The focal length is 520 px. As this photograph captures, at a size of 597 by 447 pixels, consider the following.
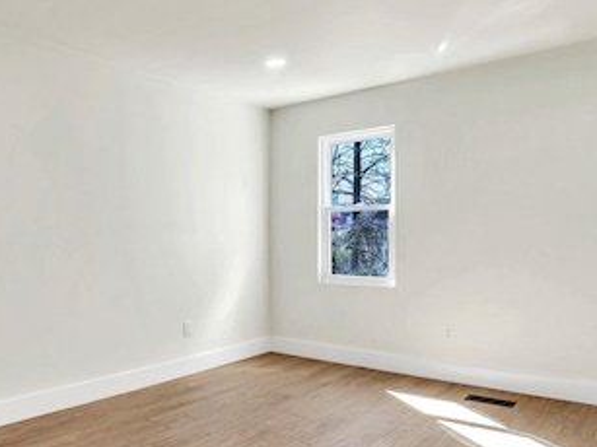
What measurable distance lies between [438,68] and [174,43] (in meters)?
2.11

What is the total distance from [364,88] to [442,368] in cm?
250

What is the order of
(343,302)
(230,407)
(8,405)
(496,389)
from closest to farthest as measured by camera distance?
(8,405)
(230,407)
(496,389)
(343,302)

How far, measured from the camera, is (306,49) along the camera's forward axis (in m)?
3.77

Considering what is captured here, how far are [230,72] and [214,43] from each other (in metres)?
0.63

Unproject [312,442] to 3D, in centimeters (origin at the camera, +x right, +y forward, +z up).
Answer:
(6, 291, -125)

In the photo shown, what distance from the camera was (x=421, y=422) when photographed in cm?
334

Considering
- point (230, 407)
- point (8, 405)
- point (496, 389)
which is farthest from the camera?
point (496, 389)

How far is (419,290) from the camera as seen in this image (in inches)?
180

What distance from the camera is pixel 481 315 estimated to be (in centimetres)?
430

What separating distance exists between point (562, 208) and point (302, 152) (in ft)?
7.44

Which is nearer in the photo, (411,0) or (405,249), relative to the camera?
(411,0)

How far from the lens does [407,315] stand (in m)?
4.61

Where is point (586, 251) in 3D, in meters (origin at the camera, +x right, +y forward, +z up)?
(1.92, 3.96, -0.21)

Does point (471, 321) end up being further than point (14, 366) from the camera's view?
Yes

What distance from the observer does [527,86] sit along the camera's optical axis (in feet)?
13.8

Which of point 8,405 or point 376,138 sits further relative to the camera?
point 376,138

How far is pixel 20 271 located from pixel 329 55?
2635 millimetres

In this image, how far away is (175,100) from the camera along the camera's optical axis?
433 cm

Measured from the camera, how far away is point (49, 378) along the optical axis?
3.17 m

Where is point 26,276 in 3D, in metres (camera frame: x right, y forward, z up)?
(-1.77, 3.08, -0.35)

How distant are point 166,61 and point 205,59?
0.29 meters

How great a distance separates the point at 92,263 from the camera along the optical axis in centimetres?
352
